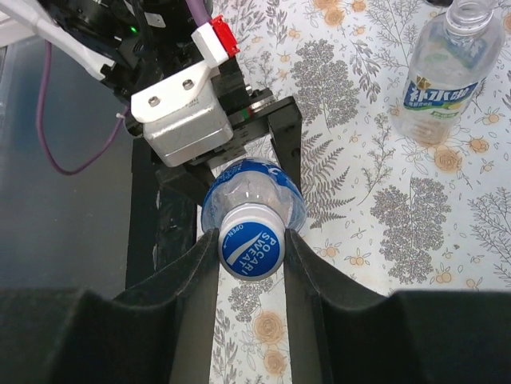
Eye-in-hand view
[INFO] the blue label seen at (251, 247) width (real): 1 inch
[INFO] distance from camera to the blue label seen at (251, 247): 5 inches
